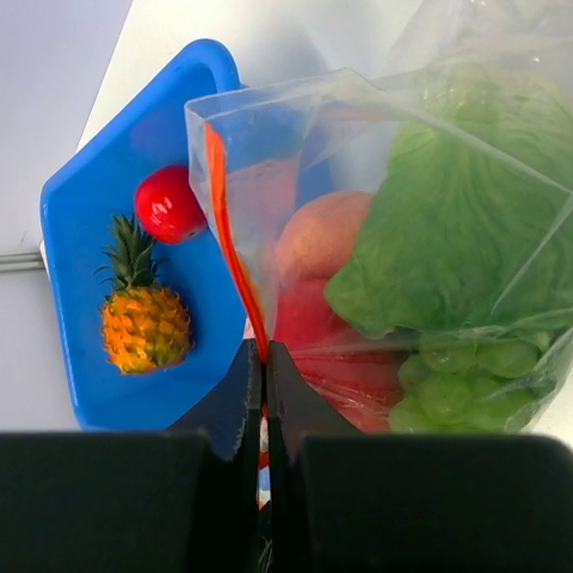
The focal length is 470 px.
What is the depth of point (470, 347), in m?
0.200
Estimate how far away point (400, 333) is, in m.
0.201
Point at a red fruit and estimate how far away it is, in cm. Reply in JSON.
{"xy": [167, 209], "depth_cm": 46.9}
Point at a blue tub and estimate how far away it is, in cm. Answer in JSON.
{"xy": [143, 140], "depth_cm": 42.9}
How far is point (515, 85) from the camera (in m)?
0.281
